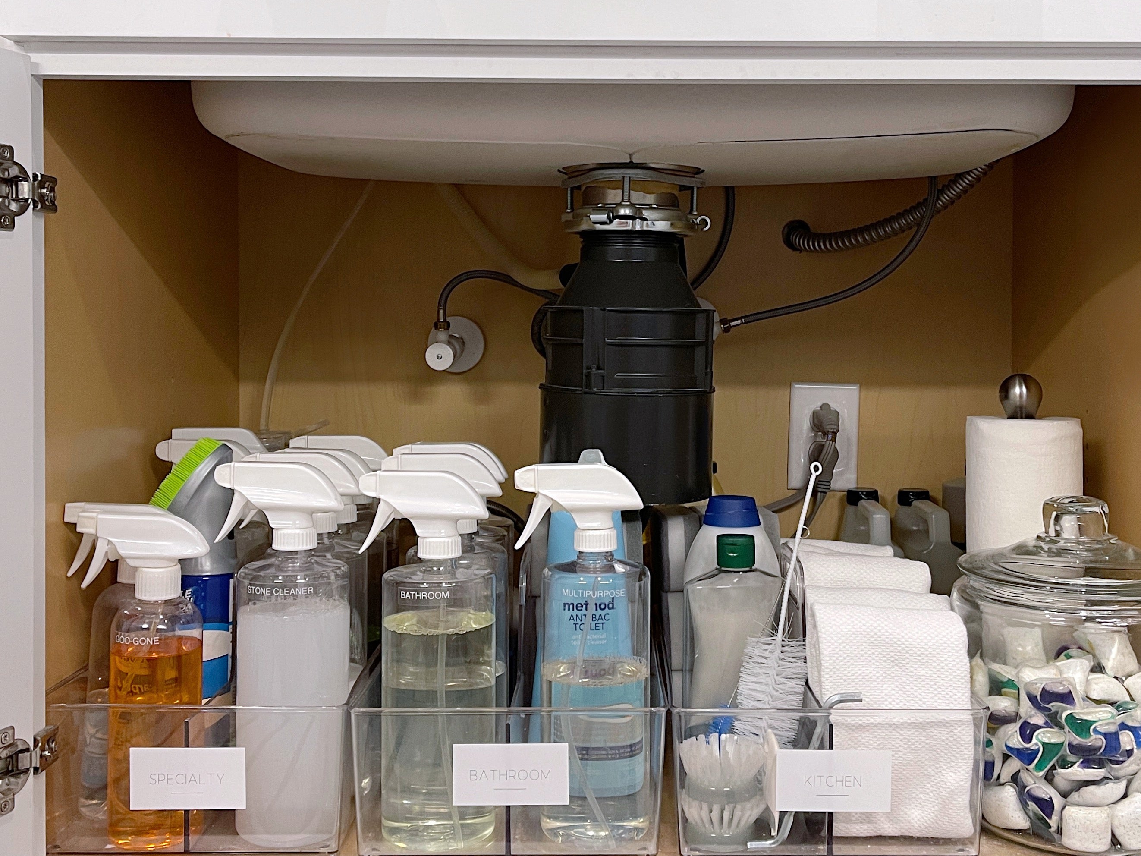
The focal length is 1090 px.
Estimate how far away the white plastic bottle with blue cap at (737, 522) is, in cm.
90.8
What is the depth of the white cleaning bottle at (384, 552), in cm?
101.4
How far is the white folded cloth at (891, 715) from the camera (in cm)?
75.2
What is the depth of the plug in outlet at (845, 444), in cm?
129.0
